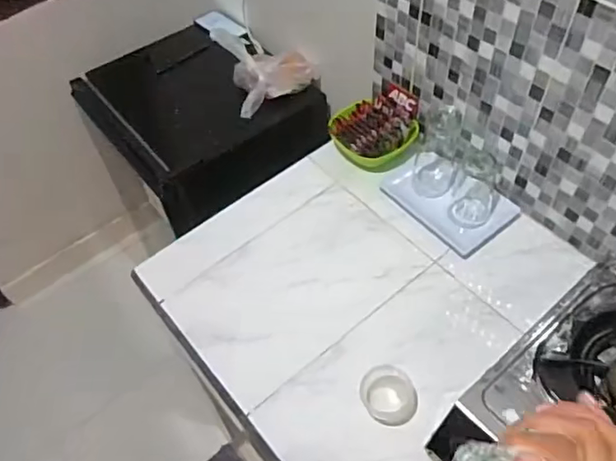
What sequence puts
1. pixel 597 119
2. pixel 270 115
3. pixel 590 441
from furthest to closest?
1. pixel 270 115
2. pixel 597 119
3. pixel 590 441

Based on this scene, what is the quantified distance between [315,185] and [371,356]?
357 mm

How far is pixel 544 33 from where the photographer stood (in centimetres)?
74.3

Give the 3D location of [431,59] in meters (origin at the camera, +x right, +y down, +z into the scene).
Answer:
(0.211, -0.293, 0.940)

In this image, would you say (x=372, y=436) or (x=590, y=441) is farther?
(x=372, y=436)

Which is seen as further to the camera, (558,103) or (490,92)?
(490,92)

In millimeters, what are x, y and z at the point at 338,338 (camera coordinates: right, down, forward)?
(46, 166, 842)

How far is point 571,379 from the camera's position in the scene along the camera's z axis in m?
0.667

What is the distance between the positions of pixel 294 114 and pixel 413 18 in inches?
15.26

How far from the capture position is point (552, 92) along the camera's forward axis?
78.9 centimetres

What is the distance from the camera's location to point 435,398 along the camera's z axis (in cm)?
76.5

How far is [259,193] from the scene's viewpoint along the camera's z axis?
1.033 meters

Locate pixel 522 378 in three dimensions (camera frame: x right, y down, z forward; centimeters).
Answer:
(26.4, 18.2, 67.6)

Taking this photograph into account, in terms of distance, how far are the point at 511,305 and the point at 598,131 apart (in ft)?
0.919

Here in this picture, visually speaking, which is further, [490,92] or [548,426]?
[490,92]

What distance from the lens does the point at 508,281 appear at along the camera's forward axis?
87.1 centimetres

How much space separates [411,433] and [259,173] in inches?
26.56

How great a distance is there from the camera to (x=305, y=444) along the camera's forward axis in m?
0.759

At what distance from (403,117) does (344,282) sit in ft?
1.142

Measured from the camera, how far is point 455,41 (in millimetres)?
877

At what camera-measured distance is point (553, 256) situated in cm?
87.9

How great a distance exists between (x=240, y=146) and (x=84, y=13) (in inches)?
26.96

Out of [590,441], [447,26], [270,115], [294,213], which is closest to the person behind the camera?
[590,441]
